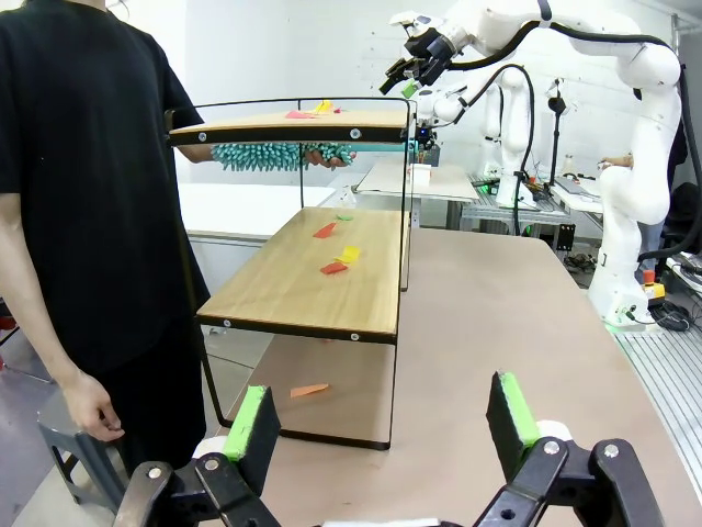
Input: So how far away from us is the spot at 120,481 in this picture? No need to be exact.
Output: 100 centimetres
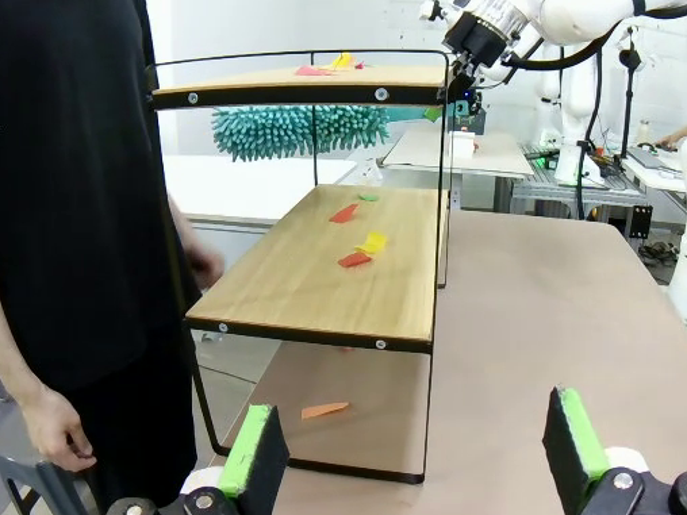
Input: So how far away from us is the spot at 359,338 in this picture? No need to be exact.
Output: 36 centimetres
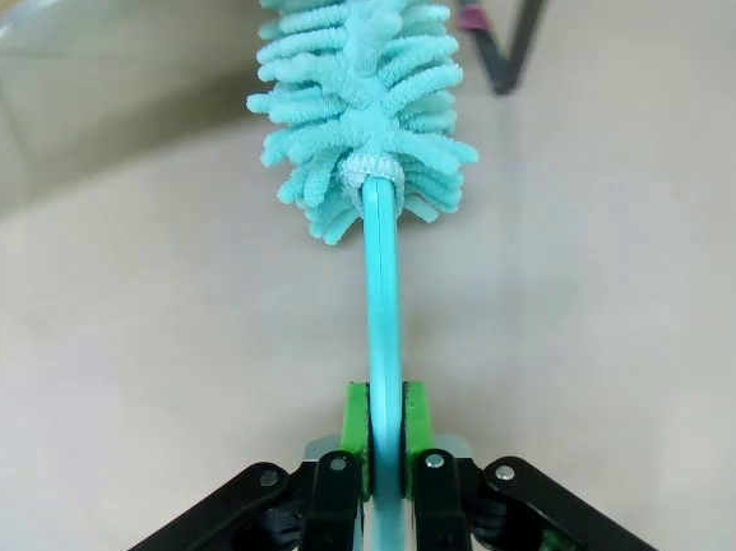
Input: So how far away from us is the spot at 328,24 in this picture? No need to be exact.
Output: 15 centimetres
